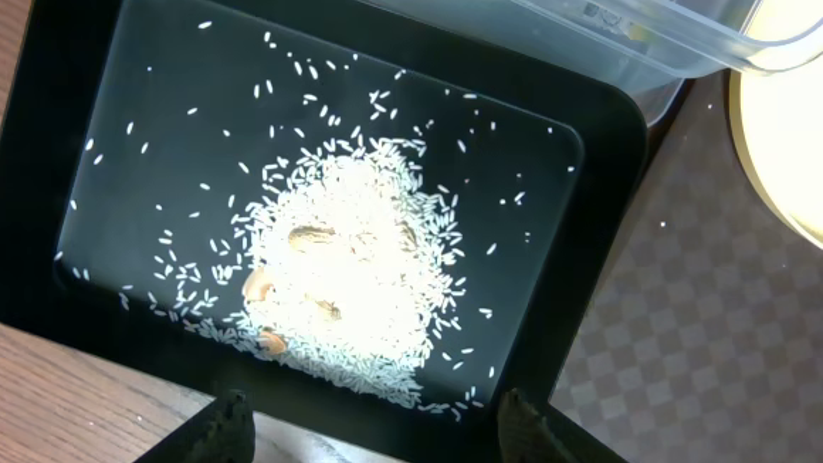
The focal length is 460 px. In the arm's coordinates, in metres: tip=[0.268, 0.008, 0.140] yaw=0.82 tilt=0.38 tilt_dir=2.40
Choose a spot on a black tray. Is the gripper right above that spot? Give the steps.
Black tray: pixel (30, 294)
Going straight down, the gripper lands at: (371, 295)
Gap right in the picture ≈ -0.172 m
Gap up in the picture ≈ 0.000 m
Picture right, in the arm's axes = (cos(yaw), sin(yaw)) = (cos(0.82), sin(0.82)) = (0.682, 0.731)
Picture up, in the arm's axes = (-sin(yaw), cos(yaw)) = (-0.731, 0.682)
Move = gap right × picture right + gap up × picture up = -0.172 × (0.682, 0.731) + 0.000 × (-0.731, 0.682) = (-0.117, -0.126) m
Target = tip + move = (0.268, 0.008) + (-0.117, -0.126) = (0.151, -0.118) m
Distance to move = √((-0.117)² + (-0.126)²) = 0.172 m
Lined up (within 0.02 m)? 0.172 ≥ 0.02, so no
